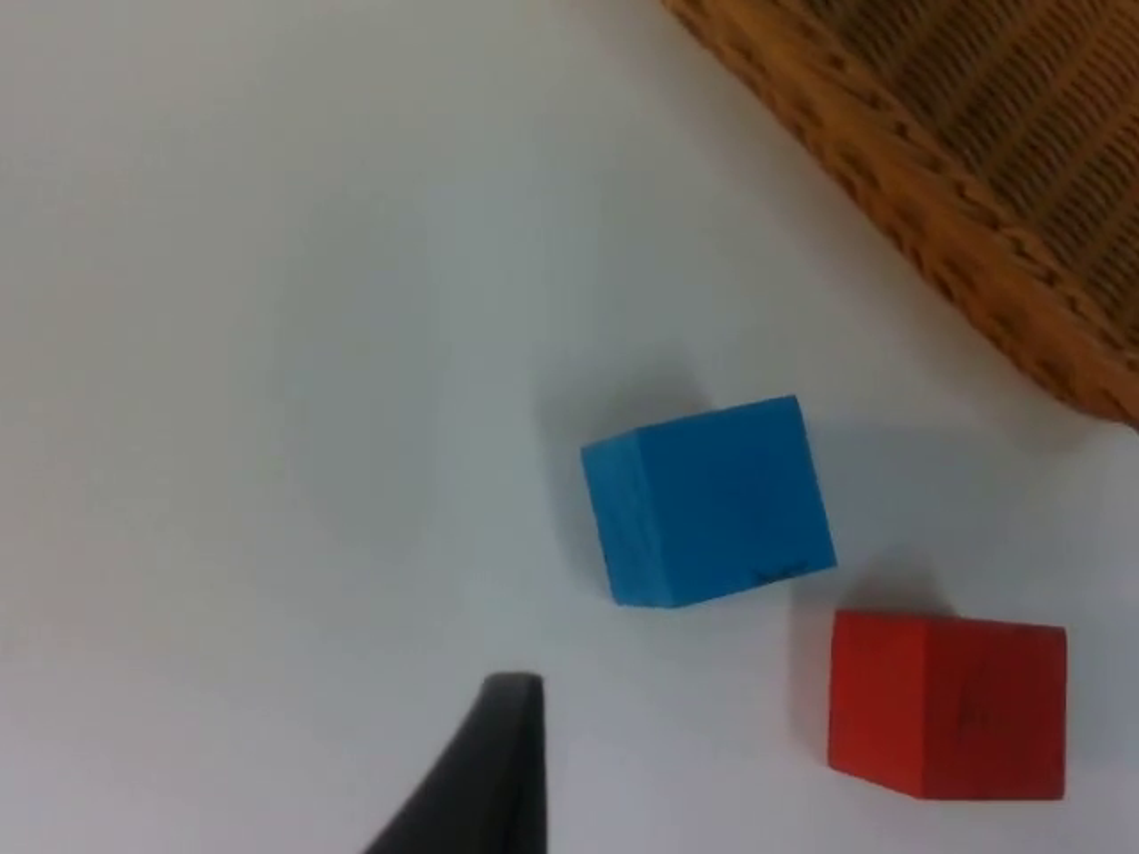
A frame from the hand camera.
how wide is the blue cube at <709, 511>, more than 10 centimeters? Answer in JSON. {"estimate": false}
Tell me which of the basket and the blue cube at <709, 511> sits nearer to the lens. Answer in JSON. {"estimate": "blue cube"}
Range to the red cube at <947, 703>? (in centimetres) Answer in JSON. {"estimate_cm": 30.0}
what is distance between the basket at <974, 123> and the red cube at <947, 703>
(in centimetres) Answer in JSON. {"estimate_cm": 19.8}
